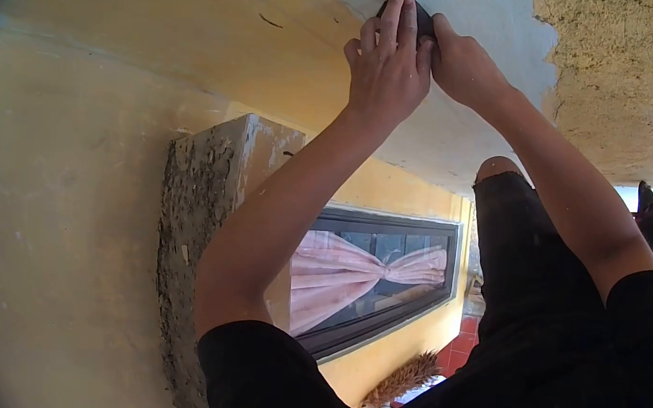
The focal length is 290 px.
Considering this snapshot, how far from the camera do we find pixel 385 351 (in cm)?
125.7

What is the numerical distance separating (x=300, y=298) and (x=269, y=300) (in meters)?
0.700

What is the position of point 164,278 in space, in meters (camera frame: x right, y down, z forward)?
(-0.360, 0.156, 0.547)

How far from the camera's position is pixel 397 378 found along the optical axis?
1.234 meters

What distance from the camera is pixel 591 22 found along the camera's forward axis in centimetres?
17.9

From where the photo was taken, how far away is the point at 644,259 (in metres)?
0.148

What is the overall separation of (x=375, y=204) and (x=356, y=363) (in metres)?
0.680

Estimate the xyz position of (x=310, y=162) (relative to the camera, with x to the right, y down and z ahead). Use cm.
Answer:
(-1.6, -4.0, 28.6)

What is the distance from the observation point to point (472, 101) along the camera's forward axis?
26.1 centimetres

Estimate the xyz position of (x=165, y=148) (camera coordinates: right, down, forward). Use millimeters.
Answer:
(-350, -114, 546)

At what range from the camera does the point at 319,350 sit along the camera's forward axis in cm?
97.2

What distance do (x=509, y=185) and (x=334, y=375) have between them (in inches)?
35.95

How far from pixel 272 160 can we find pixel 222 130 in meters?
0.097

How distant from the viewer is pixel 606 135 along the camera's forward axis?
0.427 m

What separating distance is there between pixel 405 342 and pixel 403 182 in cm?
87.9

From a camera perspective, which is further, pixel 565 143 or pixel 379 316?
pixel 379 316

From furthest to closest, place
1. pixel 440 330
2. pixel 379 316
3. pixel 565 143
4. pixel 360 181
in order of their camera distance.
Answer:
1. pixel 440 330
2. pixel 379 316
3. pixel 360 181
4. pixel 565 143

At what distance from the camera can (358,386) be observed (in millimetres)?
1080

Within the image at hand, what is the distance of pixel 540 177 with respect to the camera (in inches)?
9.65

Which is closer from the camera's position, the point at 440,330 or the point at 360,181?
the point at 360,181

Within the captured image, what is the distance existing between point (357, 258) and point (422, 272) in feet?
2.466

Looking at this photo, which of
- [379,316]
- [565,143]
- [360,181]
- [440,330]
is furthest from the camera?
[440,330]
